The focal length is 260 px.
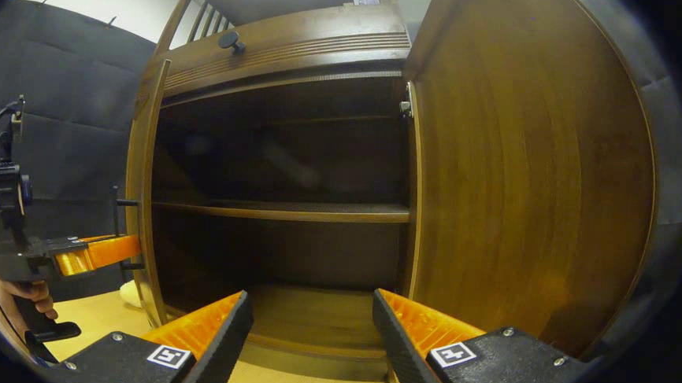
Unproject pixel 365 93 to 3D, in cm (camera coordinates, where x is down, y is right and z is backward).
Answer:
(-19.3, 4.6, -41.2)

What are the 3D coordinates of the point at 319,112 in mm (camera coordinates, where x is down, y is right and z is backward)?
(-203, -47, -548)

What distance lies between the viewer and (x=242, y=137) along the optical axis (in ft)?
2.276

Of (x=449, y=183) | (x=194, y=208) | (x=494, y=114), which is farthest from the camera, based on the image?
(x=194, y=208)

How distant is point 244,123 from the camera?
23.73 inches

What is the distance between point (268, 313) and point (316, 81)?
0.546 meters

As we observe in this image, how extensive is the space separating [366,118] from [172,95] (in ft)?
1.513

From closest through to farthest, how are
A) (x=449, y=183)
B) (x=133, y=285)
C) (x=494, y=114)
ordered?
(x=494, y=114) → (x=449, y=183) → (x=133, y=285)

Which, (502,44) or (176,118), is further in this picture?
(176,118)

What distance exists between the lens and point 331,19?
32.7cm

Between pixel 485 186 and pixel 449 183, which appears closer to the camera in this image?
pixel 485 186

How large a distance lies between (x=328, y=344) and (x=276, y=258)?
1.270 ft

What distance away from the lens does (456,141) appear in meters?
0.186

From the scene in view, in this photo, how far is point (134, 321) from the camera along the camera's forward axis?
1.293 ft

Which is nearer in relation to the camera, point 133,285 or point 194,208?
point 194,208

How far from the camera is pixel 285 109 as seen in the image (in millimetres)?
503

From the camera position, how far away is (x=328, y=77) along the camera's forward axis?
33.6 centimetres

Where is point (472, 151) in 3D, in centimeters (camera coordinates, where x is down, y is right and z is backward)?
(-3.0, 9.3, -15.8)

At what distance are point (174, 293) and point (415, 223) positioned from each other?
1.987ft

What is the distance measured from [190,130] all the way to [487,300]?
72.4cm

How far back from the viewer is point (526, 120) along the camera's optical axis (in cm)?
9.3

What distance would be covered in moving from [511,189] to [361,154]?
0.547m

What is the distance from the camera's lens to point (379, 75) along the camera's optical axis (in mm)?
325
